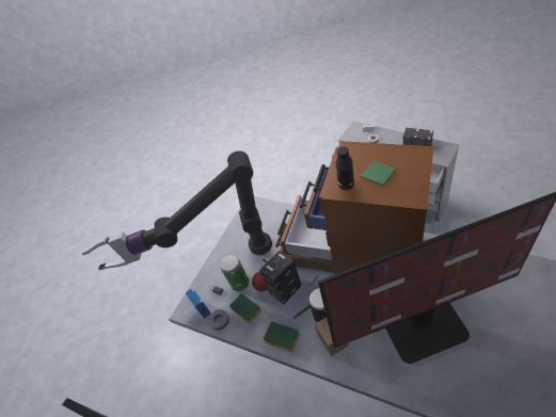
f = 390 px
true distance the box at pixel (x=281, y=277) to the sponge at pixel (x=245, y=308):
0.18 meters
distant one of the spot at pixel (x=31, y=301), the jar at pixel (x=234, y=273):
the spot at pixel (x=31, y=301)
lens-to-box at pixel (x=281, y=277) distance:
1.23 meters
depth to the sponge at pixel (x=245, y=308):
1.31 meters
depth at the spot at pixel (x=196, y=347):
1.95 meters
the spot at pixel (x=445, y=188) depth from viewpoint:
1.96 meters
